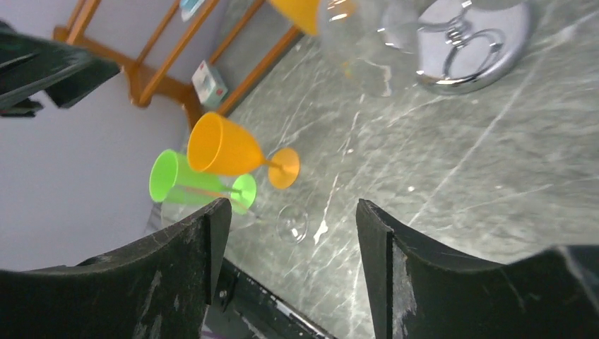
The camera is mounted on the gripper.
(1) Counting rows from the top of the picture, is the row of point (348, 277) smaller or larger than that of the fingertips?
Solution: Larger.
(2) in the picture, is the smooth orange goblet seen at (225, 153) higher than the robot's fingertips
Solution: Yes.
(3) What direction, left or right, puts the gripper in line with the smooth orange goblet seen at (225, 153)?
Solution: Left.
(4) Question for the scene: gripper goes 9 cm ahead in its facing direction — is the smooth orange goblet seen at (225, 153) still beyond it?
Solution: Yes.
